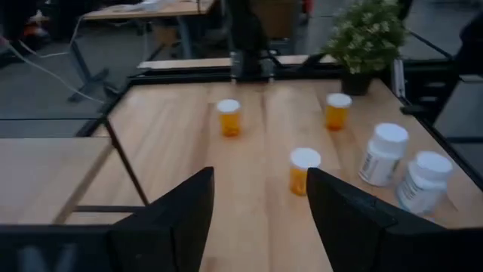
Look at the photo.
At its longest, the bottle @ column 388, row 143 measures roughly 4.0 inches.
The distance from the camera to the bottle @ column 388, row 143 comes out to 13.7 inches.
